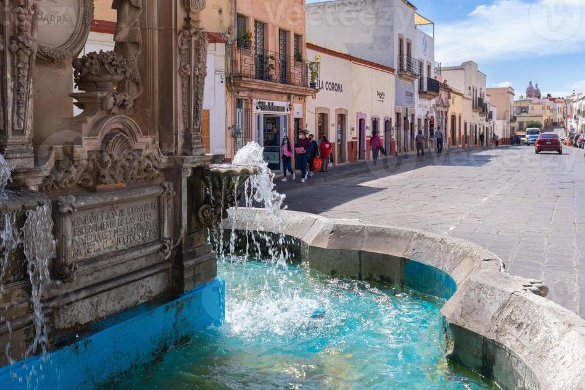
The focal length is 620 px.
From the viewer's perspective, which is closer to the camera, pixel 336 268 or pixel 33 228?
pixel 33 228

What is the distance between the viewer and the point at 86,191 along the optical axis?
3.81 metres

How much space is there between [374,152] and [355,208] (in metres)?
17.7

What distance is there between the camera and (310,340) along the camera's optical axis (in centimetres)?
452

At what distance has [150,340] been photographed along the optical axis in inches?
162

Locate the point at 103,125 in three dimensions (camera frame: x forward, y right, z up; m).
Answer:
(3.82, -1.17, 0.43)

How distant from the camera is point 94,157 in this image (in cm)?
375

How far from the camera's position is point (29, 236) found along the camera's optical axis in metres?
3.26

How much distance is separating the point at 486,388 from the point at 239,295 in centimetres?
254

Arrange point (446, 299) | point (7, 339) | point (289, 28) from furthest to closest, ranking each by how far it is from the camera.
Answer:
1. point (289, 28)
2. point (446, 299)
3. point (7, 339)

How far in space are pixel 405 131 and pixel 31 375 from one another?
37.8m

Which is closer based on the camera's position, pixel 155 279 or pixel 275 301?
pixel 155 279

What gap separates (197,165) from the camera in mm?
4667

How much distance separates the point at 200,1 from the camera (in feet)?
15.1

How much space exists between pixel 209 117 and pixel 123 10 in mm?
14315

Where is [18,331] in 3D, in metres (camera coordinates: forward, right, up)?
(3.30, -1.46, -0.73)

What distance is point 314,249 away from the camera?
6.48m

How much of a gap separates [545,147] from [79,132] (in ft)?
138

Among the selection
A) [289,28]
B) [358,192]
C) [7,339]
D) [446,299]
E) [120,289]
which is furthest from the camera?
[289,28]

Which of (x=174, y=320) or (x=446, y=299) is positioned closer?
(x=174, y=320)

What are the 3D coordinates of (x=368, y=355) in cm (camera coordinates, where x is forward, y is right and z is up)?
(424, 51, -108)

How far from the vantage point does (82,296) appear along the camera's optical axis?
371 centimetres

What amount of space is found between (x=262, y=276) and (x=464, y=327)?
8.93 ft
